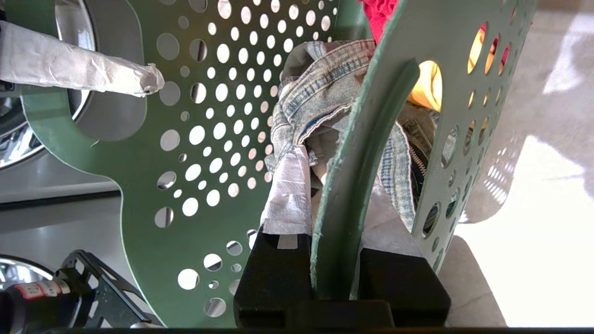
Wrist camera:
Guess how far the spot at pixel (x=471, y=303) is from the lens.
about 53.1cm
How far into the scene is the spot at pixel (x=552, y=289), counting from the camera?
about 46.8cm
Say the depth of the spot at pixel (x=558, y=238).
about 46.6cm
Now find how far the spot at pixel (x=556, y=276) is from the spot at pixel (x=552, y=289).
about 2.2cm
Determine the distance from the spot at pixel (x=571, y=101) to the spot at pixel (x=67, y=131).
about 63.9cm
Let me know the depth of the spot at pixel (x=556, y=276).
about 46.6cm
